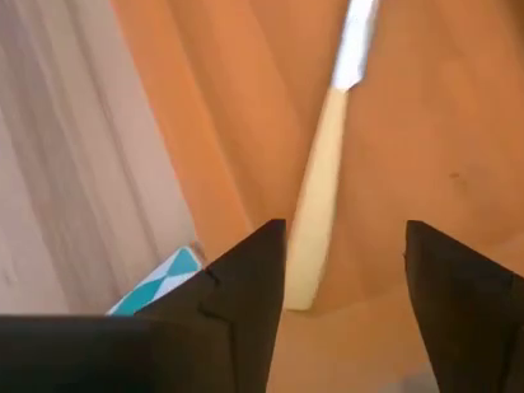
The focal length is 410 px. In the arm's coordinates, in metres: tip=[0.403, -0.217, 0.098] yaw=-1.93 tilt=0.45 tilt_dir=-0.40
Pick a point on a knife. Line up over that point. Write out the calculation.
Knife: at (327, 177)
Going straight down, the gripper lands at: (331, 222)
Error right in the image ≈ -0.002 m
Error up in the image ≈ 0.022 m
Image right, in the arm's axes = (cos(yaw), sin(yaw)) = (cos(-1.93), sin(-1.93)) = (-0.352, -0.936)
Image up, in the arm's axes = (-sin(yaw), cos(yaw)) = (0.936, -0.352)
Move = error right × image right + error up × image up = -0.002 × (-0.352, -0.936) + 0.022 × (0.936, -0.352) = (0.021, -0.006) m
Target = tip + move = (0.403, -0.217) + (0.021, -0.006) = (0.424, -0.223) m
Length of the move = √(0.021² + (-0.006)²) = 0.022 m
Lined up before the move (within 0.02 m)? 0.022 ≥ 0.02, so no
